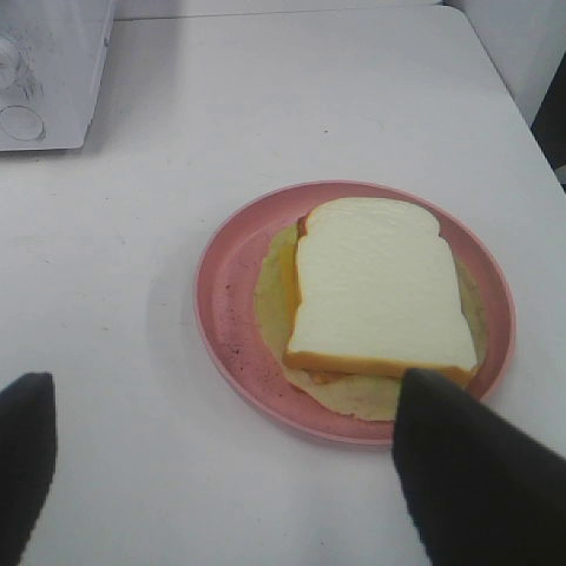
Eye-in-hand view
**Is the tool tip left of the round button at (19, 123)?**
no

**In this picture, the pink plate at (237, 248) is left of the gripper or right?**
right

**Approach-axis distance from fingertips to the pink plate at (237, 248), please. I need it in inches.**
12.4 inches

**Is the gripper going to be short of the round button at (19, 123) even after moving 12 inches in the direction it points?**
yes

